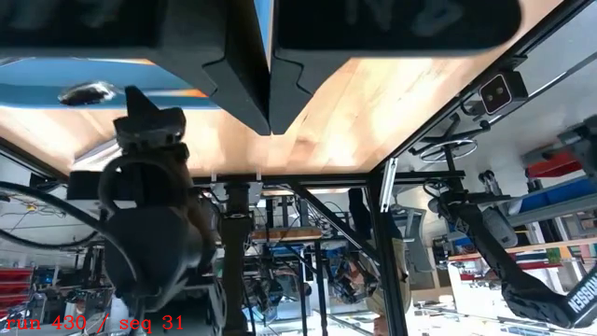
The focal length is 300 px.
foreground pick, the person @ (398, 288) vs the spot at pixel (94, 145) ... the spot at pixel (94, 145)
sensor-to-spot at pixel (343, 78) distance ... 16.5 inches
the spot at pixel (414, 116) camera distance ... 21.1 inches
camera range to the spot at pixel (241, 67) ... 2.8 inches
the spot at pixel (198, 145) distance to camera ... 22.4 inches
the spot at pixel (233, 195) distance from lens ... 28.9 inches
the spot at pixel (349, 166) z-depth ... 29.8 inches
